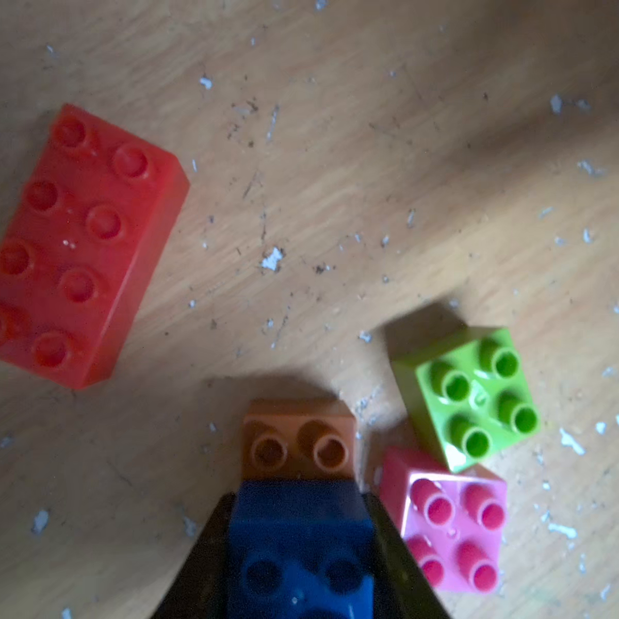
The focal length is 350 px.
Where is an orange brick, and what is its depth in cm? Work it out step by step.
Location: (299, 435)
Opposite edges: (242, 439), (354, 438)
Size in pixels = √((354 - 242)² + (439 - 438)²) = 112 px
Real size ≈ 2.9 cm
Distance = focal length · real size / size in pixels = 350 · 2.9 / 112 = 9.1 cm
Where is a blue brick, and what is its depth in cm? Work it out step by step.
Location: (299, 525)
Opposite edges: (229, 549), (374, 550)
Size in pixels = √((374 - 229)² + (550 - 549)²) = 145 px
Real size ≈ 3.0 cm
Distance = focal length · real size / size in pixels = 350 · 3.0 / 145 = 7.2 cm
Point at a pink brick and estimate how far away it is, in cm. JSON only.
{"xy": [447, 510], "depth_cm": 9.7}
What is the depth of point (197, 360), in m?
0.107
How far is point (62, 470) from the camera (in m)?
0.102
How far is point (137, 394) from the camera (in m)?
0.105
